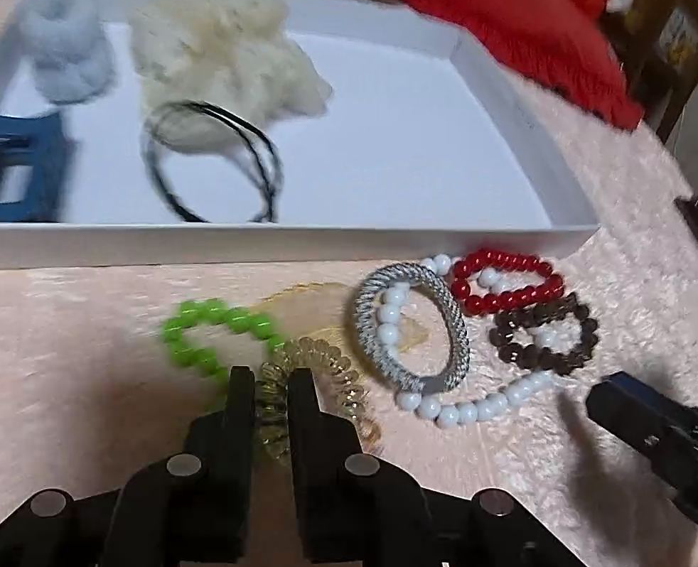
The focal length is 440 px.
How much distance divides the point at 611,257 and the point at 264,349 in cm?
26.1

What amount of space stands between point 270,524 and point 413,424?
6.6 centimetres

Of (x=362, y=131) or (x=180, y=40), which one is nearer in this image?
(x=180, y=40)

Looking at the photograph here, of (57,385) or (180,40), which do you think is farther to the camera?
(180,40)

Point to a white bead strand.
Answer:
[458,406]

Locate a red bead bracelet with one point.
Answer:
(503,281)

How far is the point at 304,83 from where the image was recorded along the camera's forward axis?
0.212 m

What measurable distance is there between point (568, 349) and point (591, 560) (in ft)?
0.368

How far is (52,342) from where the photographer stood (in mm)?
127

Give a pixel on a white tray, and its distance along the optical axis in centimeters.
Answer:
(260, 243), 15.9 centimeters

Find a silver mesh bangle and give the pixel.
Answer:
[416,333]

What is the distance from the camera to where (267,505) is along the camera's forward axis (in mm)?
129

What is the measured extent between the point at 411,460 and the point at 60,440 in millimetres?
124

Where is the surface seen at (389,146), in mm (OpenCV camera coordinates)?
(25, -78, 243)

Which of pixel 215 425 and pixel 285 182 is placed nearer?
pixel 215 425

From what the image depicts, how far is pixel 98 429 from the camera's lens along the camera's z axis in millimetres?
120

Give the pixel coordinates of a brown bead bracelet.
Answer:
[548, 340]

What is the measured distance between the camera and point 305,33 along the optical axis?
0.288 meters

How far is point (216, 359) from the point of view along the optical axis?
148mm

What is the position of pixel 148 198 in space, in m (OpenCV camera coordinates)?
(-0.084, -0.036, 0.169)

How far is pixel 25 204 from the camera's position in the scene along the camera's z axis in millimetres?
121

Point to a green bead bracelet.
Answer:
(212, 337)

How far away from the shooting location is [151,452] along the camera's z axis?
0.123 meters
